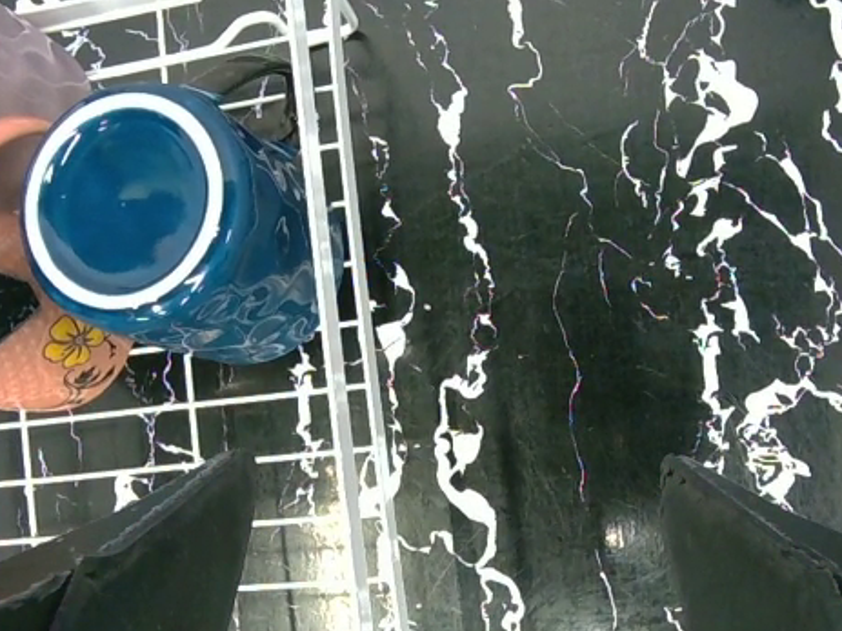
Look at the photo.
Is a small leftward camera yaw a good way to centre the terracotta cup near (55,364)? yes
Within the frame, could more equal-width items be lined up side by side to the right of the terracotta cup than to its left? yes
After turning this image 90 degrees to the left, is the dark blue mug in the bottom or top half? bottom
